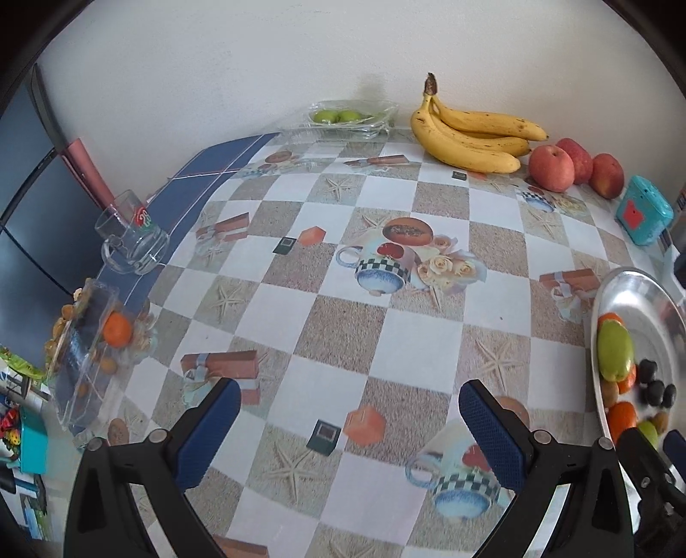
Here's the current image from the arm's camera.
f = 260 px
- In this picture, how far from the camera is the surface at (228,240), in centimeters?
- ~31.3 cm
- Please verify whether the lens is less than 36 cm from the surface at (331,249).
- Yes
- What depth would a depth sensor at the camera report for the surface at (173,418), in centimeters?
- ~20.3 cm
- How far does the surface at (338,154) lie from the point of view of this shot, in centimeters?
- ~38.1 cm
